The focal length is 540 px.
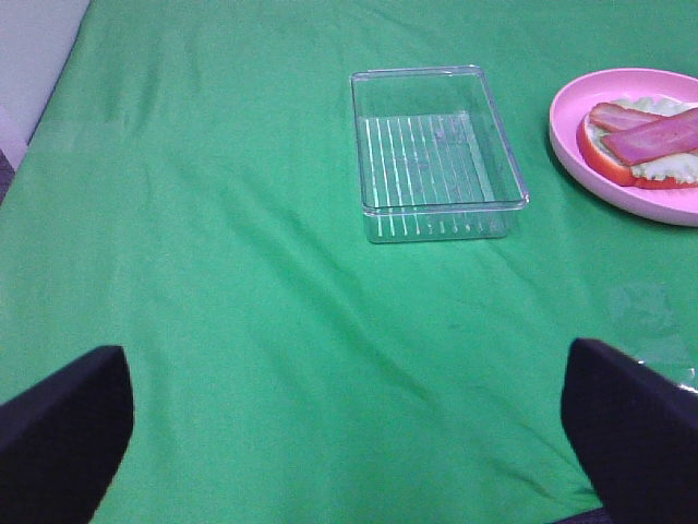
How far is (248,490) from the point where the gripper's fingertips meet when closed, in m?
0.26

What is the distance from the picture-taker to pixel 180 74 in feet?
2.04

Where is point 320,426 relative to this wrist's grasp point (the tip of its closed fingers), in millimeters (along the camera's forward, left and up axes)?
(241, 18, -94)

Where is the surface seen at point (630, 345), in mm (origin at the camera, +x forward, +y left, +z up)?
(398, -208, -79)

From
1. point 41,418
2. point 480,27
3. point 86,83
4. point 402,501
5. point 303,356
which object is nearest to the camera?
point 41,418

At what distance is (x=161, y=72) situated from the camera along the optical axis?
627 mm

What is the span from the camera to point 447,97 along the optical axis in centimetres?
56.4

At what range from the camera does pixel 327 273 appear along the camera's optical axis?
441mm

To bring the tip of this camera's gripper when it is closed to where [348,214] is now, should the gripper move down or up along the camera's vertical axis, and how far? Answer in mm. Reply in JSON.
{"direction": "up", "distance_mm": 53}

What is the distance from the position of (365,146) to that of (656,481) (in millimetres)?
470

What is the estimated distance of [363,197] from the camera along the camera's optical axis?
45.9cm

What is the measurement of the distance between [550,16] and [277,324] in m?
0.55

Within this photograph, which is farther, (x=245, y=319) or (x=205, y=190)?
(x=205, y=190)

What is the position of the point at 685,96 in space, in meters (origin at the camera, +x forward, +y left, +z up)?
(0.559, -0.348, 0.145)

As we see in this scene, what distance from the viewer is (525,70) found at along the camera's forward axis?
2.046 feet

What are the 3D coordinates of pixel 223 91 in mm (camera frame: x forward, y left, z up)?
(602, 138, 164)

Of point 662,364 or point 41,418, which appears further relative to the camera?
point 662,364

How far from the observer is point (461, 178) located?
0.51 m

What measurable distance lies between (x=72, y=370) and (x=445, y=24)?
2.236ft

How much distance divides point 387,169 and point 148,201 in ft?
0.74

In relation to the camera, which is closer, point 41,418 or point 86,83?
point 41,418

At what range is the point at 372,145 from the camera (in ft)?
1.77

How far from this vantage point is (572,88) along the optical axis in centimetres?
55.3

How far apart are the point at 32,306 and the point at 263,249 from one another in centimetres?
18.3

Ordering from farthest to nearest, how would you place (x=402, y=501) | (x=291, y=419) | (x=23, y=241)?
1. (x=23, y=241)
2. (x=291, y=419)
3. (x=402, y=501)

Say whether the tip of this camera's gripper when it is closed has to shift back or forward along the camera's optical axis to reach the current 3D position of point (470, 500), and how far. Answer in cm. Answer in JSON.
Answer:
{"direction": "forward", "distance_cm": 21.2}

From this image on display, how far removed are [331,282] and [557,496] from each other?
0.701 ft
